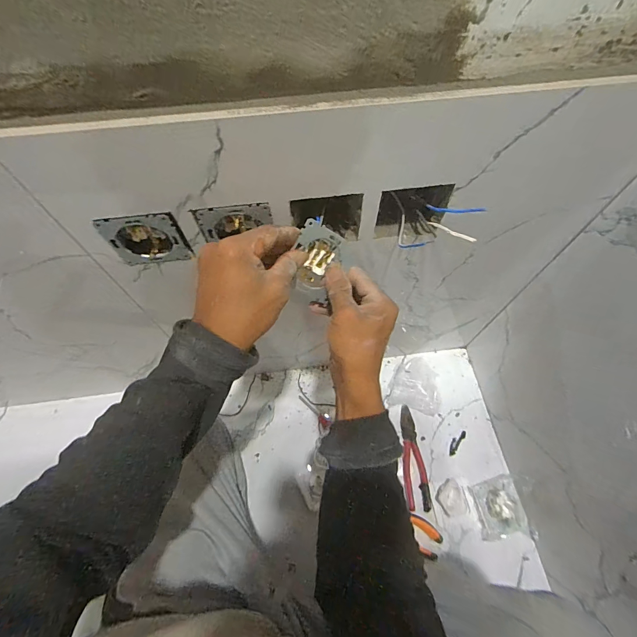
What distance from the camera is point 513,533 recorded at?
25.10 inches

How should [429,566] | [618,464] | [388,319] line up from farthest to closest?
[429,566], [618,464], [388,319]

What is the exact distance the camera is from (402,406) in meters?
0.76

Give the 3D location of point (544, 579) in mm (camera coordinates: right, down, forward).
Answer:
(395, 458, 622)

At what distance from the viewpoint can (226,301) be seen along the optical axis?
287mm

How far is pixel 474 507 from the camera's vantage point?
668 mm

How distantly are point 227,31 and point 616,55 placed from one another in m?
0.30

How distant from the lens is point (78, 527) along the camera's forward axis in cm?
26.5

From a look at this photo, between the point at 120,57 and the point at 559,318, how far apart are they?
1.911 ft

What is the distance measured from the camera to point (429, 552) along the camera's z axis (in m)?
0.64

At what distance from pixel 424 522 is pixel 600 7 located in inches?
28.38

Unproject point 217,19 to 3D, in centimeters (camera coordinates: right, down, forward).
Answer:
(-6.3, -18.6, 22.1)

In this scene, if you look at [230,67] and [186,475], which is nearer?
[230,67]

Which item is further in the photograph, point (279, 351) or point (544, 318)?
point (279, 351)

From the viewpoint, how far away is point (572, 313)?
0.49 m

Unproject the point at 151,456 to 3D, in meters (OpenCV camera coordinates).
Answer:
(-0.139, 0.115, 0.295)

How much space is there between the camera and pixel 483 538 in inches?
25.56

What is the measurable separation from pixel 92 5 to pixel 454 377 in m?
0.80

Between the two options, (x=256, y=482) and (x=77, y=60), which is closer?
(x=77, y=60)

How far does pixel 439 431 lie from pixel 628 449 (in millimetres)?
337

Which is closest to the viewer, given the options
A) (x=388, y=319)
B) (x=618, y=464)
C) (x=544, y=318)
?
(x=388, y=319)

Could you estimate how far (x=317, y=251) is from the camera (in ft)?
1.25

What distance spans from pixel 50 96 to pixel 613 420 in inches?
26.92
